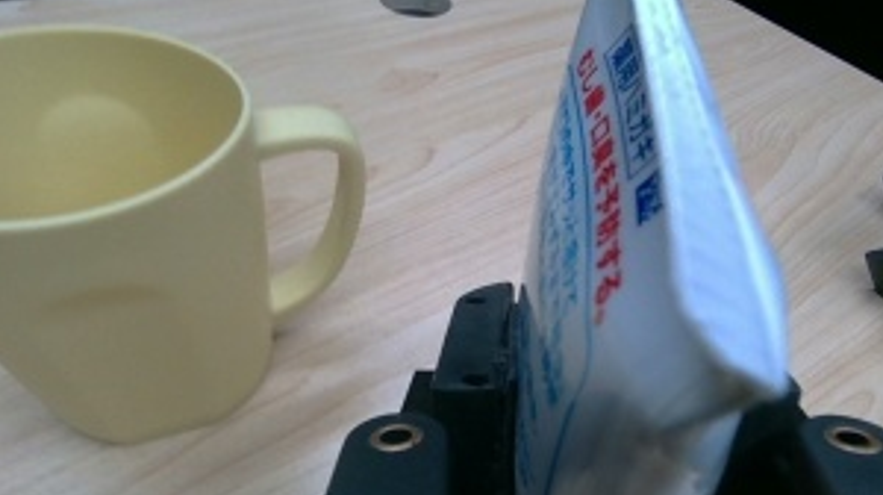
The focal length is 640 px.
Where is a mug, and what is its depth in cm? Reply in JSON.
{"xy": [89, 139], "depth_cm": 19.8}
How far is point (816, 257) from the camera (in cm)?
32.3
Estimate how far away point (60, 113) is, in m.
0.19
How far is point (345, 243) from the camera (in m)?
0.22
